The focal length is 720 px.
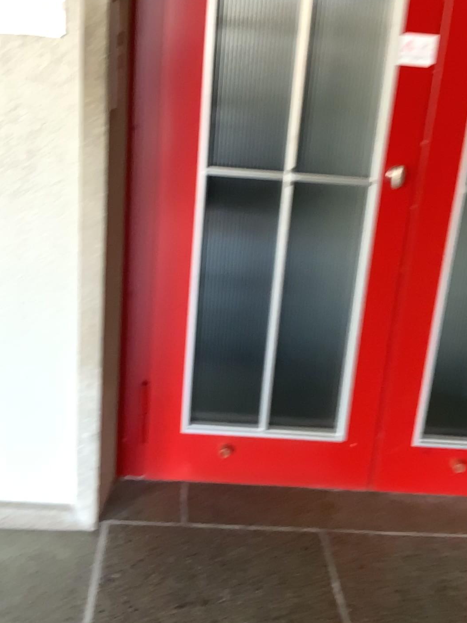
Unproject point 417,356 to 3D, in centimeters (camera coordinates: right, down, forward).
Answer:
(60, 15, 236)

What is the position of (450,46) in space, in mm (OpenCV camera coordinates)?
(625, -762, 2031)

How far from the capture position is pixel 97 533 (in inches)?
85.7

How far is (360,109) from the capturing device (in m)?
2.11

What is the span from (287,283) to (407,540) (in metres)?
0.88

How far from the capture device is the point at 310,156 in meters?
2.15

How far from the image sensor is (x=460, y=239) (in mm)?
2313

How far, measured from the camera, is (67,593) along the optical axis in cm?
194

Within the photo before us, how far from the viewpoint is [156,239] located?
2.20m

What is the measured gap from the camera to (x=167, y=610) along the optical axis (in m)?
1.92

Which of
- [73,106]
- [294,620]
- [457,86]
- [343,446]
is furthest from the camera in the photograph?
[343,446]

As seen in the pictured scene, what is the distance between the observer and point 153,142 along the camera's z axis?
2.10 meters

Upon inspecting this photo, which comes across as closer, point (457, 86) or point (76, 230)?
point (76, 230)

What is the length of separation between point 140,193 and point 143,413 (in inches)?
28.9

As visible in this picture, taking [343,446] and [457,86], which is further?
[343,446]

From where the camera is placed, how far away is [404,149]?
6.98 ft

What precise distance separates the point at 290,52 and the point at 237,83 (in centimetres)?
18

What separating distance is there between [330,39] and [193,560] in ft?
5.14

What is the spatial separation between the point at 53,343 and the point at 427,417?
128 centimetres

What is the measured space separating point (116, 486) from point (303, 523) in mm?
618

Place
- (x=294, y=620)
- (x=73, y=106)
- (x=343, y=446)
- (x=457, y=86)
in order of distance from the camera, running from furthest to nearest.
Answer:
(x=343, y=446) > (x=457, y=86) > (x=294, y=620) > (x=73, y=106)

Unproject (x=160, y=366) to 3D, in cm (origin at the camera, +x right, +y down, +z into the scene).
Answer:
(-24, 18, 234)
